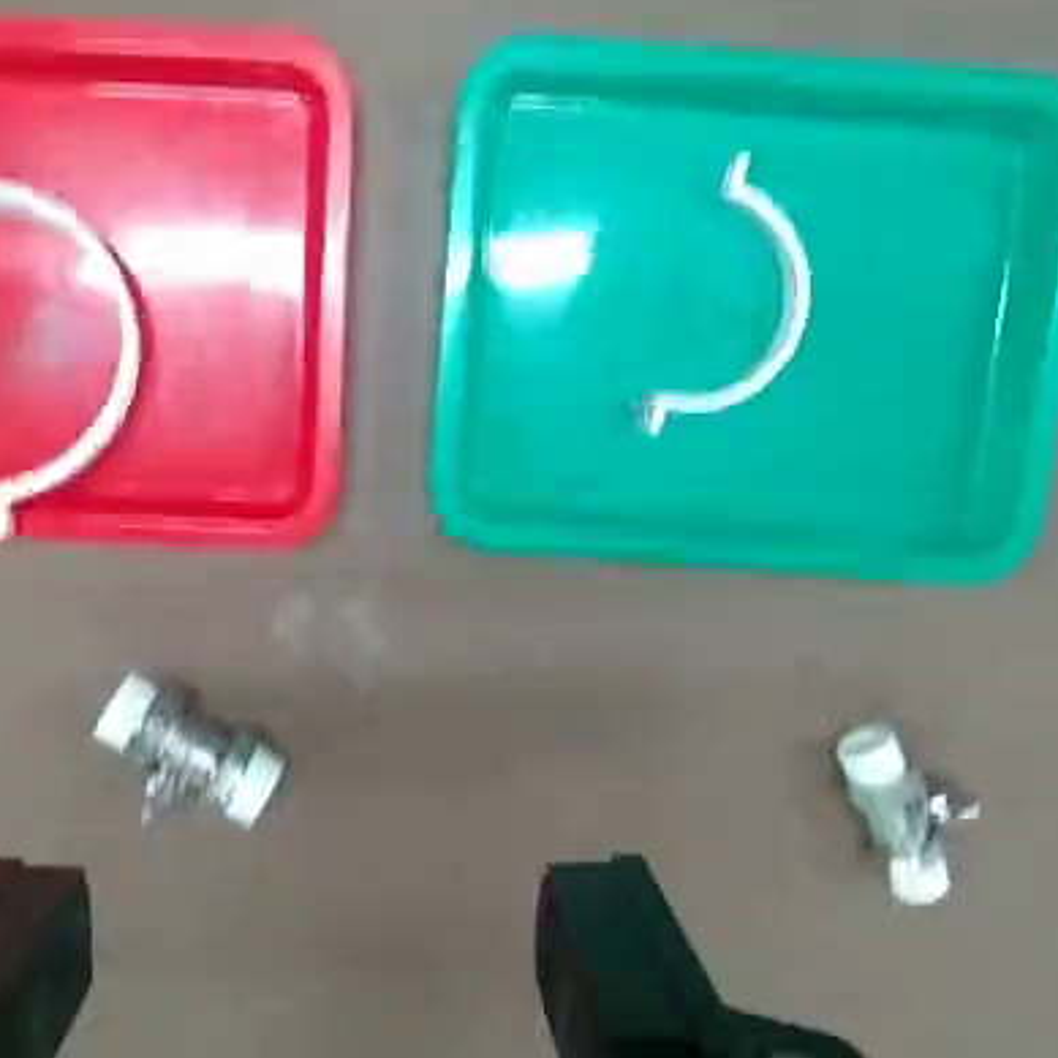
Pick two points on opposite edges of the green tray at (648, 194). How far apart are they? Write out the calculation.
Real size ~ 26.4 cm
Edge pixels: (748, 566), (785, 56)
Apparent size = sqrt((785 - 748)**2 + (566 - 56)**2) = 511 px
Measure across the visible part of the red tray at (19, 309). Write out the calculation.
Real size ~ 23.1 cm
Edge pixels: (13, 471), (31, 23)
Apparent size = sqrt((31 - 13)**2 + (471 - 23)**2) = 448 px
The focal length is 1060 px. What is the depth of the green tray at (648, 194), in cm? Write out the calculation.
Distance = focal length * real size / apparent size = 1060 * 26.4 / 511 = 54.8 cm
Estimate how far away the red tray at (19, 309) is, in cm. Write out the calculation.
Distance = focal length * real size / apparent size = 1060 * 23.1 / 448 = 54.7 cm
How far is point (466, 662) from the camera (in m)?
0.602
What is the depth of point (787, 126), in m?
0.557
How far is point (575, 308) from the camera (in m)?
0.572
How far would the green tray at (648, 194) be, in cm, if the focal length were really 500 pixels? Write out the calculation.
Distance = focal length * real size / apparent size = 500 * 26.4 / 511 = 25.8 cm
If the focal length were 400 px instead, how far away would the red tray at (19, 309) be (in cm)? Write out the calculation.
Distance = focal length * real size / apparent size = 400 * 23.1 / 448 = 20.6 cm
